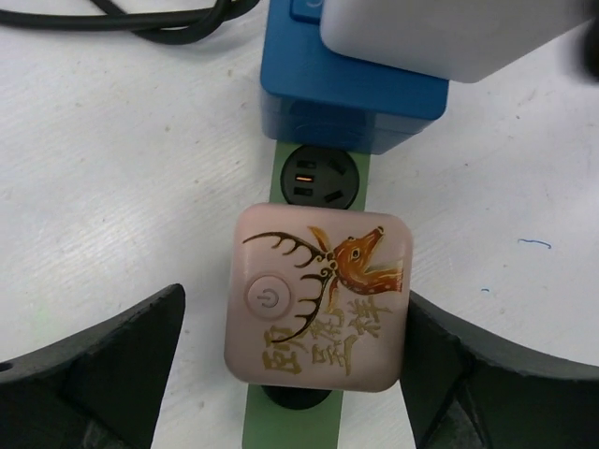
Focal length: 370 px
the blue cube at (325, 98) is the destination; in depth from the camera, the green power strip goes closer
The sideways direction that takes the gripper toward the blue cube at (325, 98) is right.
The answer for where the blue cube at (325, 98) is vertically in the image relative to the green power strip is up.
